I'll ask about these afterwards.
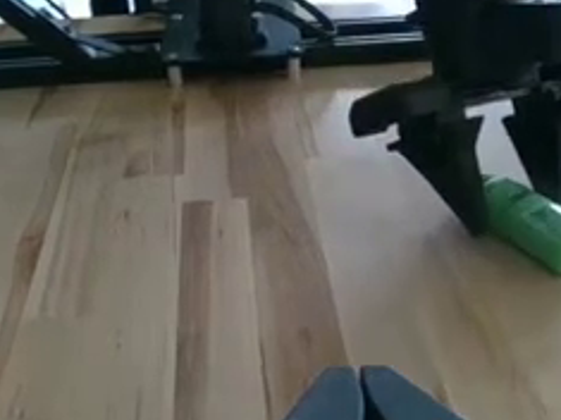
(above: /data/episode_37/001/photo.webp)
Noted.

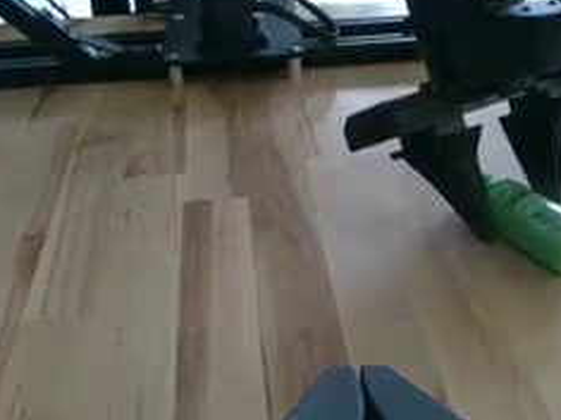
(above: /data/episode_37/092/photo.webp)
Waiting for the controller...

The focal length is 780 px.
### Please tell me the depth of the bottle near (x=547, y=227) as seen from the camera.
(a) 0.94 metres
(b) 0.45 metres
(b)

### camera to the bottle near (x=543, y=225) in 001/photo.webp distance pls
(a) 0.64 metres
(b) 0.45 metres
(b)

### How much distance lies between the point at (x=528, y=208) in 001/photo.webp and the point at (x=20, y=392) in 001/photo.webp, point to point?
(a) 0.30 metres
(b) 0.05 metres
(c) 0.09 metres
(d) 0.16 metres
(a)

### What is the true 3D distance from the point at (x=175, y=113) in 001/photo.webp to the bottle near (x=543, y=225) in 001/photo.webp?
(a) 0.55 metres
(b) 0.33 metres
(b)

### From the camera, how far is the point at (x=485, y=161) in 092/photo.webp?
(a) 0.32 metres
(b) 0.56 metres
(b)

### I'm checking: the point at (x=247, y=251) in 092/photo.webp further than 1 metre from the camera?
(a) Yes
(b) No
(b)

